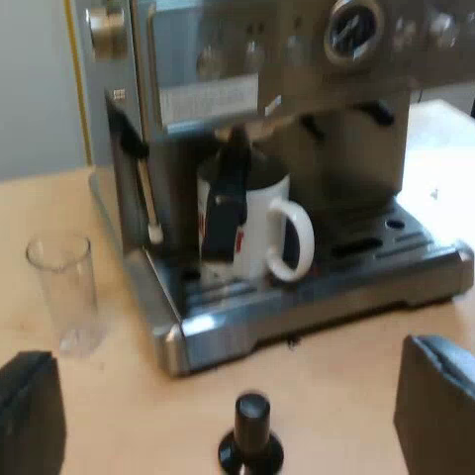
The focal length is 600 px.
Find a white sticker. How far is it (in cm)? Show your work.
Pixel: (198, 101)
Edges: (160, 107), (257, 92)
Size in the image = √((257 - 160)² + (107 - 92)²) = 98 px
Actual size ≈ 6.8 cm
Depth = focal length · actual size / size in the image = 600 · 6.8 / 98 = 41.6 cm
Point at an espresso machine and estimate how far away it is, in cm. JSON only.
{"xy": [324, 73], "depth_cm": 42.0}
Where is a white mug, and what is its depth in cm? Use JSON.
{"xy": [259, 241], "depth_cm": 52.0}
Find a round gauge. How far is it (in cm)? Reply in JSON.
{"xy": [356, 20], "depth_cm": 40.7}
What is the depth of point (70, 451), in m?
0.469
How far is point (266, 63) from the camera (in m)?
0.399
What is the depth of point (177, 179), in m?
0.548
